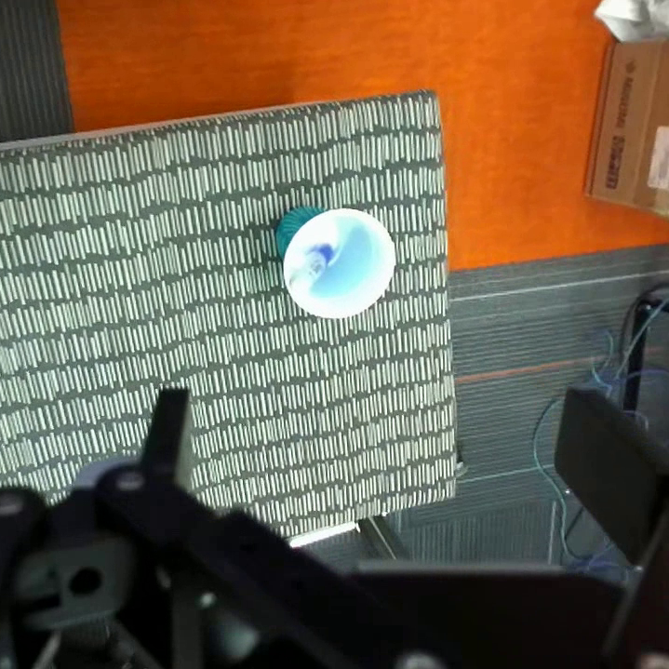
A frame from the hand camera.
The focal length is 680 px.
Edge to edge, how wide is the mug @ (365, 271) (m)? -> I'd say 0.096 meters.
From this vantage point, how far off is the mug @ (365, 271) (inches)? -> It's 23.7 inches away.
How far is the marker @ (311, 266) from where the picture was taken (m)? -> Maybe 0.623 meters.
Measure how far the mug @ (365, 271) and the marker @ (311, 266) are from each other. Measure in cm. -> Straight line: 5.0 centimeters.
